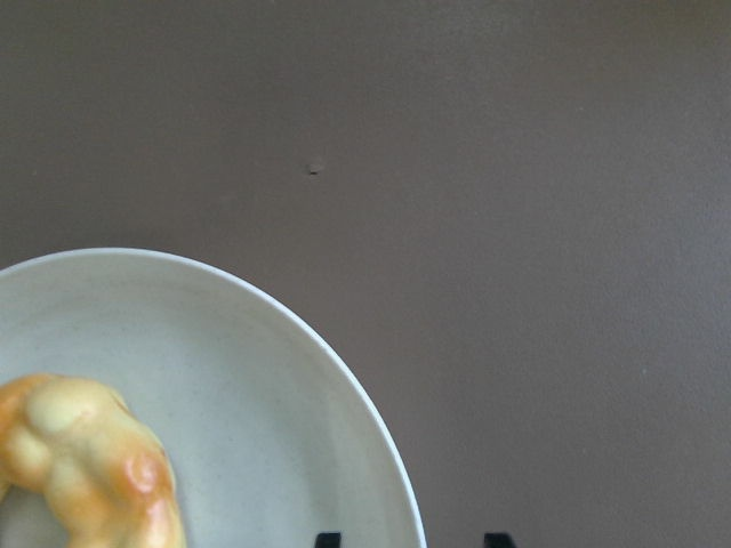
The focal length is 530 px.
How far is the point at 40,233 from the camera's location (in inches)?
7.92

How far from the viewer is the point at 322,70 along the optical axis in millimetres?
193

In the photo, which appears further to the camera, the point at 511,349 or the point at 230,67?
the point at 230,67

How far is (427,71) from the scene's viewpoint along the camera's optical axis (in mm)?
188

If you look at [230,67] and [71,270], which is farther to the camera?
[230,67]

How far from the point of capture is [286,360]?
0.176 m

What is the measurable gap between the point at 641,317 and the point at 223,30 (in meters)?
0.181

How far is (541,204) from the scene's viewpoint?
17.7 centimetres

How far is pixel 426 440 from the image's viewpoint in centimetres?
17.4

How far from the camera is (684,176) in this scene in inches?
6.78

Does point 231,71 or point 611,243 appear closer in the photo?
point 611,243

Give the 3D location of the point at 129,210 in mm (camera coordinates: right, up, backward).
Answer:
(-89, 23, -197)

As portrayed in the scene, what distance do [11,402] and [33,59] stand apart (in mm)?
135

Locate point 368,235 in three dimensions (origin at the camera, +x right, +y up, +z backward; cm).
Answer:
(0.0, 1.3, -18.4)

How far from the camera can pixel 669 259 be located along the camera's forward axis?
0.170 meters

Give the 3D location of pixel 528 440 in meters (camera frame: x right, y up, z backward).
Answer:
(0.052, -0.054, -0.170)

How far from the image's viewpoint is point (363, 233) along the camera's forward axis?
0.605ft

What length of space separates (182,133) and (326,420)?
0.118 meters

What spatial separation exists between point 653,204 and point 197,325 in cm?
15.9

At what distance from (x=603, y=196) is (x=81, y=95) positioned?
197mm
